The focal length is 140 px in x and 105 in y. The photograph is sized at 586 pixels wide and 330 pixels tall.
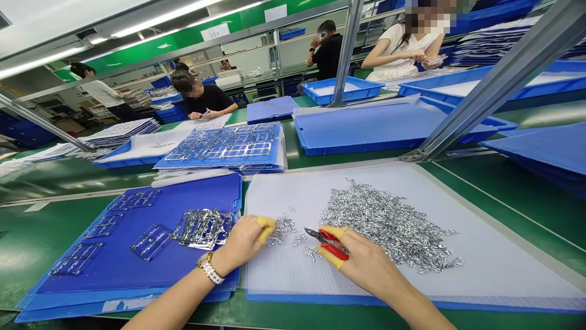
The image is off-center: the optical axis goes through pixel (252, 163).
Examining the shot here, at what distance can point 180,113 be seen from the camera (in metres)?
2.558

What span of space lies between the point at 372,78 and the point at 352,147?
4.175 feet

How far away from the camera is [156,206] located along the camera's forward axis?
1.618 feet

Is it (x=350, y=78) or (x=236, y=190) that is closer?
(x=236, y=190)

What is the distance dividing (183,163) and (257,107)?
0.867 meters

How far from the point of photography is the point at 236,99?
3.559m

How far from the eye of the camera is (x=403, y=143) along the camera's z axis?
1.544 feet

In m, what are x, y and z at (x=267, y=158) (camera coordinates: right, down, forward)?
(0.051, -0.020, 0.472)

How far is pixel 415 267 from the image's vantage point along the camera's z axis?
0.256 m

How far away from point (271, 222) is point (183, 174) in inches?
17.76

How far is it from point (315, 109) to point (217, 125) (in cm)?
67.3

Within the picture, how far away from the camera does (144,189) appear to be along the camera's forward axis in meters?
0.567

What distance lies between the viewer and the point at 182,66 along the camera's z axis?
1030mm

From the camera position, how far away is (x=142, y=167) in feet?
3.734

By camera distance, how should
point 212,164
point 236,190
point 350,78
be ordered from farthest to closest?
point 350,78 → point 212,164 → point 236,190

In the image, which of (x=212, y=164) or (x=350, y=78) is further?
(x=350, y=78)

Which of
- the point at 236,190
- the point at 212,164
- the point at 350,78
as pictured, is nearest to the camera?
the point at 236,190

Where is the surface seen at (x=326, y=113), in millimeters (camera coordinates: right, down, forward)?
(364, -317, 692)

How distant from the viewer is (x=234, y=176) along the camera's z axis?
527mm

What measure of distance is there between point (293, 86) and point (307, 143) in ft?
9.843

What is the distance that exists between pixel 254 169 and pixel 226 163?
11.0cm

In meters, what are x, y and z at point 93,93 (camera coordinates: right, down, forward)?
(-2.250, -1.300, 2.008)
